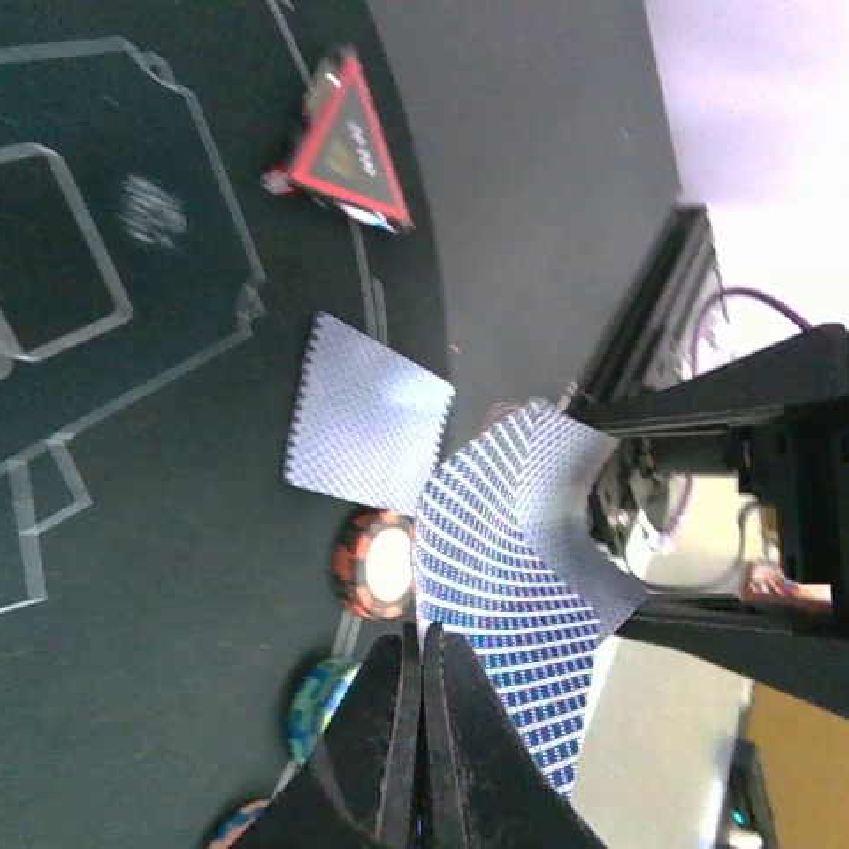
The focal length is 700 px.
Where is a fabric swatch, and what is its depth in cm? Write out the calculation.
Location: (363, 411)
Edges: (347, 499), (386, 345)
Apparent size = √((386 - 347)² + (499 - 345)²) = 159 px
Real size ≈ 6.2 cm
Distance = focal length × real size / apparent size = 700 × 6.2 / 159 = 27.3 cm
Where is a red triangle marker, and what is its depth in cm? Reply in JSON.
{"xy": [345, 142], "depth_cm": 24.5}
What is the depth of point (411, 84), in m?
0.297
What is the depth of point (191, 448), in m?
0.205
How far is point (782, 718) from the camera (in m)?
2.845
